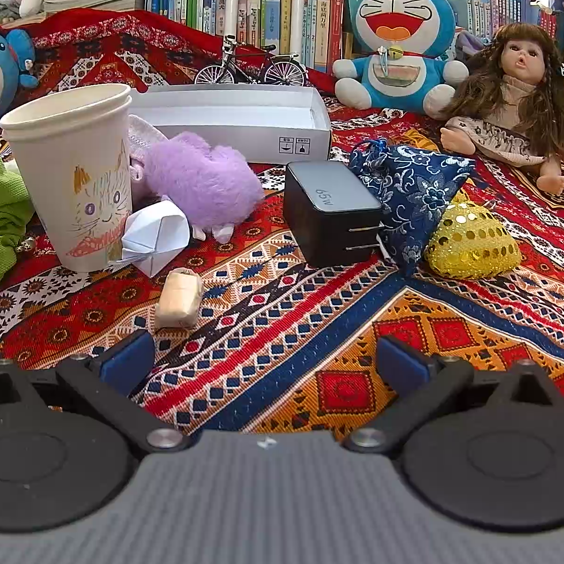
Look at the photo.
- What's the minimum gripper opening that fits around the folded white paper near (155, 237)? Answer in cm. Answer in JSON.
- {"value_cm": 4.2}
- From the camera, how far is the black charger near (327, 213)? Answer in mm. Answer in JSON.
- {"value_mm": 179}
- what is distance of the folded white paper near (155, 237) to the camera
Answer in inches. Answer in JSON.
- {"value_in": 6.8}
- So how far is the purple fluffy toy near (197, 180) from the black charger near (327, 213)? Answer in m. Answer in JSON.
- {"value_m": 0.079}
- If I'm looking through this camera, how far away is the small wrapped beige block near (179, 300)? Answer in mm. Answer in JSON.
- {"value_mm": 159}
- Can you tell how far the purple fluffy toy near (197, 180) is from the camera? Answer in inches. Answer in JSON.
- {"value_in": 7.9}
